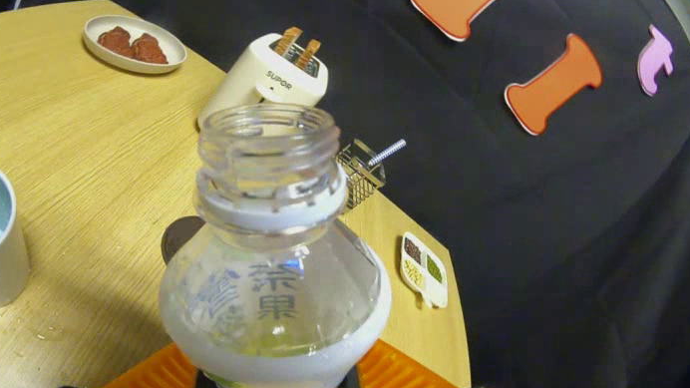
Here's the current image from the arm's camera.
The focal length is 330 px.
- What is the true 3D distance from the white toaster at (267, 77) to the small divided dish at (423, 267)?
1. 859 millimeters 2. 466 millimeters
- 2.
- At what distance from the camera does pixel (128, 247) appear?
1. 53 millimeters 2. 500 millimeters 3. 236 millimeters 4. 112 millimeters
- 3.
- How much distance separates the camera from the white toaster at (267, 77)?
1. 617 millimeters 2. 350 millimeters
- 2.
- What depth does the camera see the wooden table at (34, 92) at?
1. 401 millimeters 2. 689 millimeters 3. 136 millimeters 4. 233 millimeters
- 4.
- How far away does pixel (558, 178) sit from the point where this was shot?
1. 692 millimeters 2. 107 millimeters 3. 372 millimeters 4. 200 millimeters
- 1.
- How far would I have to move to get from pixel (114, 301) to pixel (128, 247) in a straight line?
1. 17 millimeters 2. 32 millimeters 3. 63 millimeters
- 3.
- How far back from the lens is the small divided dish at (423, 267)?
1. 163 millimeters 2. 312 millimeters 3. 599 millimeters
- 3.
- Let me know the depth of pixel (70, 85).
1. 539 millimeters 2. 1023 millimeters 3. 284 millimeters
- 3.
